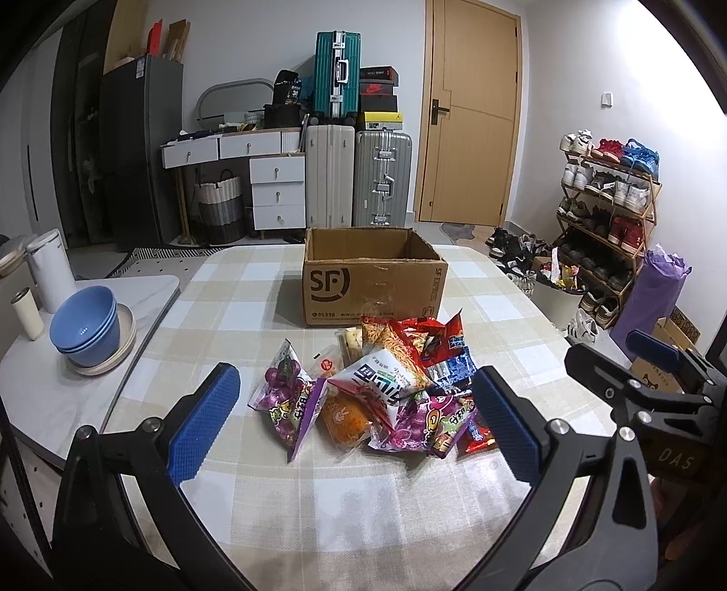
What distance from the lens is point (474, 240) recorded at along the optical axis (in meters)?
2.657

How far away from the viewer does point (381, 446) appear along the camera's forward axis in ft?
0.936

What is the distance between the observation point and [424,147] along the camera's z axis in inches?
106.38

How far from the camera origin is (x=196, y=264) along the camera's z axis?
2023mm

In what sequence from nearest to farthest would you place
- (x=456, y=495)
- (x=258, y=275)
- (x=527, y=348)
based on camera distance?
(x=456, y=495), (x=527, y=348), (x=258, y=275)

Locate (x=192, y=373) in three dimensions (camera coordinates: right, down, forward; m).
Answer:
(-0.275, 0.148, 0.392)

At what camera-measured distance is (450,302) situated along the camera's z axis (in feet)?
1.976

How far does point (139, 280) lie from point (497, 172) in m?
3.537

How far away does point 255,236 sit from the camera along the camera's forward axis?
2.477 m

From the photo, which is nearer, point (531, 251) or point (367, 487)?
point (367, 487)

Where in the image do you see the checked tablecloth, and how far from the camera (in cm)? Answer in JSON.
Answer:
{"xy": [354, 509], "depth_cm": 23.5}

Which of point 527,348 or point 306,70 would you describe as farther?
point 306,70

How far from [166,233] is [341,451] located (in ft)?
8.844

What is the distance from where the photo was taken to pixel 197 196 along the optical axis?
216.3 centimetres

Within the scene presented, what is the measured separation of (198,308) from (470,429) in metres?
0.572

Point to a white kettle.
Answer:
(51,267)

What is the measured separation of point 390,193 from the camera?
222.7 centimetres

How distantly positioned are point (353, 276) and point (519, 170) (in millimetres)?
3477

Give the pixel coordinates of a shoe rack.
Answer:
(609, 210)

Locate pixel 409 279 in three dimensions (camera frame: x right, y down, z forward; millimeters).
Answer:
(96, -10, 507)
